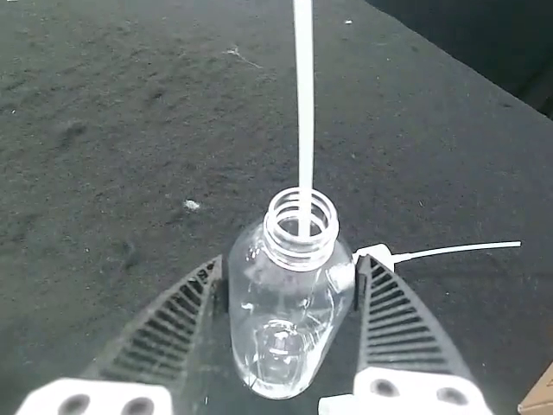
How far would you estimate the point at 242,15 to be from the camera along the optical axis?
0.409 m

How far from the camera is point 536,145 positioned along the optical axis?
364mm

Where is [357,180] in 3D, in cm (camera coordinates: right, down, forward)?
(6.8, -1.8, 31.2)

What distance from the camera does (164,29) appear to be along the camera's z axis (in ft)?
1.234

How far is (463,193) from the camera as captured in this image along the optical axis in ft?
1.052

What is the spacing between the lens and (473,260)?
286 millimetres

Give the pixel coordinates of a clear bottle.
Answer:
(289,303)

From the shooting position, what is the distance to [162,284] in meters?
0.239

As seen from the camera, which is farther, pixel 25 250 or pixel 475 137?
pixel 475 137

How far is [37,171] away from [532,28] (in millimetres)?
771

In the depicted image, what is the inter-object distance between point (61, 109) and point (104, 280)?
148 millimetres

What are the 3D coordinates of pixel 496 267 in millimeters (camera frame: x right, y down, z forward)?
(163, 47, 286)

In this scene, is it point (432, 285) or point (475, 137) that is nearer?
point (432, 285)

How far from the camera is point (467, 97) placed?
38.8 cm

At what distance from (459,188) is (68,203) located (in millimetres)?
294

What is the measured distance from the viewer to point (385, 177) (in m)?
0.317

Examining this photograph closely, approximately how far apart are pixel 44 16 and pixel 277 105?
9.20 inches

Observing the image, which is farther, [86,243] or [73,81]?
[73,81]
